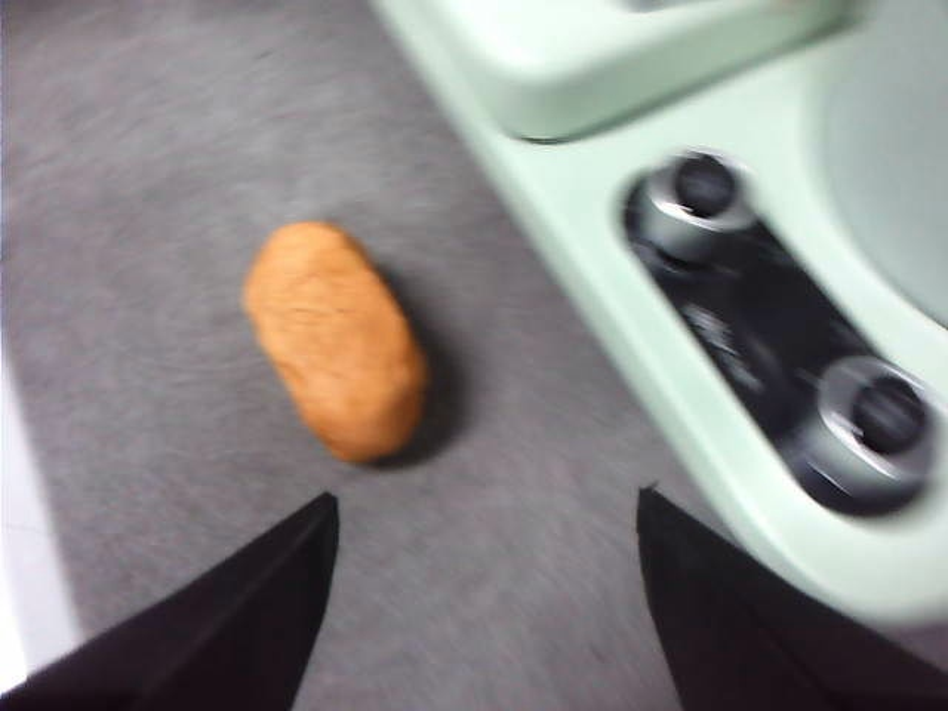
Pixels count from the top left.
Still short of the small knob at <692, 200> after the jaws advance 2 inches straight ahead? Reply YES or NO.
YES.

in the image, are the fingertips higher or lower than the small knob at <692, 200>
Lower.

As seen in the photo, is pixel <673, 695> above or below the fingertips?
Below.

